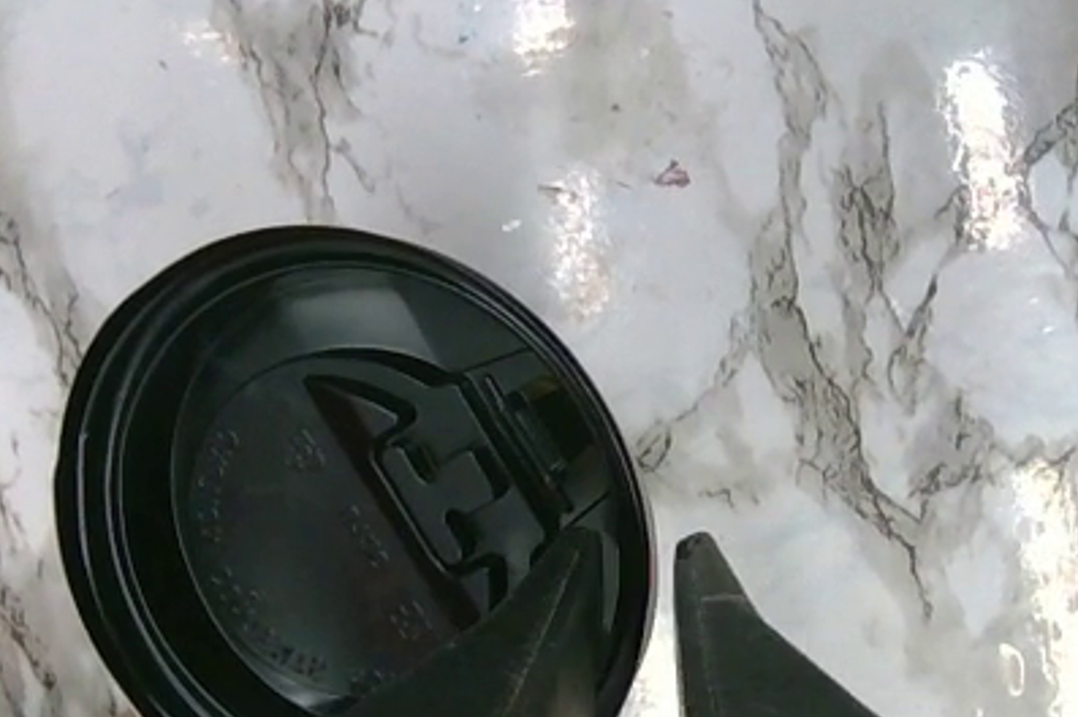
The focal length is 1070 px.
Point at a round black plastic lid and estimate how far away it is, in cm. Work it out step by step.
Location: (297, 482)
Edge pixels: (55, 496), (636, 482)
Size in pixels = √((636 - 55)² + (496 - 482)²) = 581 px
True size ≈ 8.5 cm
Distance = focal length · true size / size in pixels = 1070 · 8.5 / 581 = 15.7 cm
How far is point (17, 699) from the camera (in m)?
0.283
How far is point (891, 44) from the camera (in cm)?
26.3
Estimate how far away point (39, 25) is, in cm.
27.9
